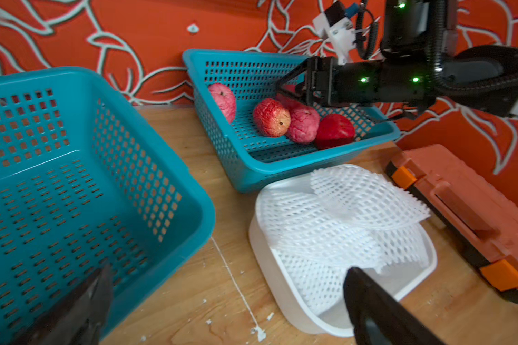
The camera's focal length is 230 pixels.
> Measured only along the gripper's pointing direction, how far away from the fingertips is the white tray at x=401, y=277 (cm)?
12 centimetres.
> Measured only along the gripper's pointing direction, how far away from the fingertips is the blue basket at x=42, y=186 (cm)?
17 centimetres.
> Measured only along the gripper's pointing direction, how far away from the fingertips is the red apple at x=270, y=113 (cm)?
35 centimetres.
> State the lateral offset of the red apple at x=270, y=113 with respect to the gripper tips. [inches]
3 inches to the right.
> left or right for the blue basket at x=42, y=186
Left.
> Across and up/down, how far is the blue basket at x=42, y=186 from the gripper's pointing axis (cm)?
23 centimetres to the left, then 8 centimetres down.
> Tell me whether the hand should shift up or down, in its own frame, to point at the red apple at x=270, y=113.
Down.
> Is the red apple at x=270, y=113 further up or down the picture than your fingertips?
Up.
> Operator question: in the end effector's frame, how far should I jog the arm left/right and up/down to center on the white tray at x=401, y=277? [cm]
20 centimetres to the right, then 16 centimetres down.
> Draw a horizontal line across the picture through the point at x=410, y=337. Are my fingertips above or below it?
Above.
